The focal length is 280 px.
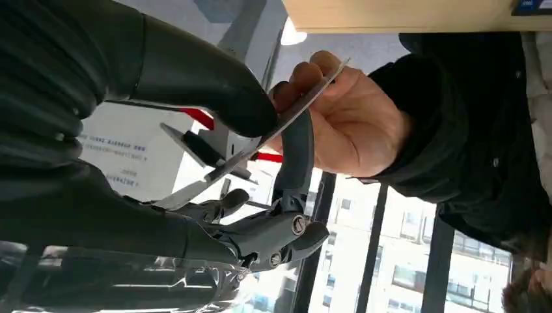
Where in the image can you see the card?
(299, 107)

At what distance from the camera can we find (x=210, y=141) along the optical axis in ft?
3.621
